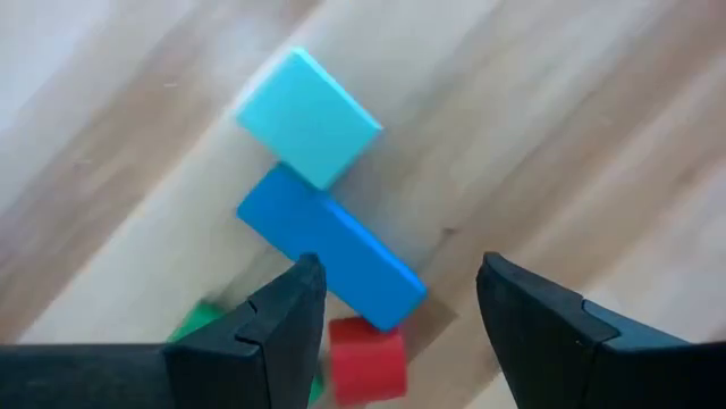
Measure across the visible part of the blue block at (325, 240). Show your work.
Real size ~ 7.3 cm
Edges: (256, 185), (412, 309)
Size in pixels = sqrt((412 - 256)**2 + (309 - 185)**2) = 199 px
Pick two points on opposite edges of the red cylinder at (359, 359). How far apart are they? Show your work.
Real size ~ 2.9 cm
Edges: (331, 363), (403, 355)
Size in pixels = sqrt((403 - 331)**2 + (363 - 355)**2) = 72 px
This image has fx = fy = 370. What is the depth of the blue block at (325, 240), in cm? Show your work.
Depth = focal length * real size / size in pixels = 370 * 7.3 / 199 = 13.6 cm
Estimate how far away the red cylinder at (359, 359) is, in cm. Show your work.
Depth = focal length * real size / size in pixels = 370 * 2.9 / 72 = 14.9 cm
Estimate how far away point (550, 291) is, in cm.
7.7
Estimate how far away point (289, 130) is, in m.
0.109
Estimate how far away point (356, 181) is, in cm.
14.1
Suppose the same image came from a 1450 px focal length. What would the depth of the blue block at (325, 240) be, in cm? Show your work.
Depth = focal length * real size / size in pixels = 1450 * 7.3 / 199 = 53.2 cm
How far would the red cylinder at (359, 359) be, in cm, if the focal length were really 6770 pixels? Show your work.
Depth = focal length * real size / size in pixels = 6770 * 2.9 / 72 = 272.7 cm
